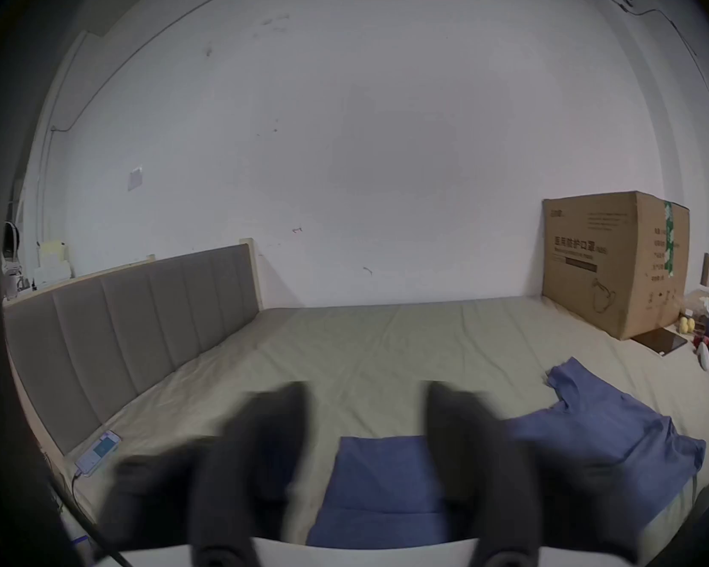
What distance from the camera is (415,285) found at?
1.132m

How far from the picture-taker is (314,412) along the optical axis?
46.5 cm

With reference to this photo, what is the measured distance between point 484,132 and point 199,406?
59.03 inches

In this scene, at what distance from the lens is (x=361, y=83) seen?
927mm

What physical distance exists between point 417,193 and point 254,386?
992mm

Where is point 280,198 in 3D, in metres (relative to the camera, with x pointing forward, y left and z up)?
(1.122, 0.371, 0.421)

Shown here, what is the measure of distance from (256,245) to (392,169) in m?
0.776

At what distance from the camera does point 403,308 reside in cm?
106.0

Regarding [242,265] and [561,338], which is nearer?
[561,338]

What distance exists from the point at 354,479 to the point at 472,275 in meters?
1.030

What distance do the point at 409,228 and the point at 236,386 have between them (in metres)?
0.928

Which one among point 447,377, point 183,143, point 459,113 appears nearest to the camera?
point 447,377

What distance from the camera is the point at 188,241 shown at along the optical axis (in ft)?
4.071

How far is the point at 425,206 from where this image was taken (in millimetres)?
1040

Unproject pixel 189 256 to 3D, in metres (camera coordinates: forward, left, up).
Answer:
(0.747, 0.599, 0.095)

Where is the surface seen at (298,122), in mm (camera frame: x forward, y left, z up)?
(1018, 287, 804)

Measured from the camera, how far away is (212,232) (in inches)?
47.52

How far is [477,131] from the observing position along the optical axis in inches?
35.73

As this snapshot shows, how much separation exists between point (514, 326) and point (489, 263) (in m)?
0.417

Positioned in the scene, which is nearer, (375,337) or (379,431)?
(379,431)

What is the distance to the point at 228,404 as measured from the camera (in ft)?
1.587

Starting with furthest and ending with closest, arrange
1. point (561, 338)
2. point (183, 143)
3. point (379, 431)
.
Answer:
point (183, 143) → point (561, 338) → point (379, 431)
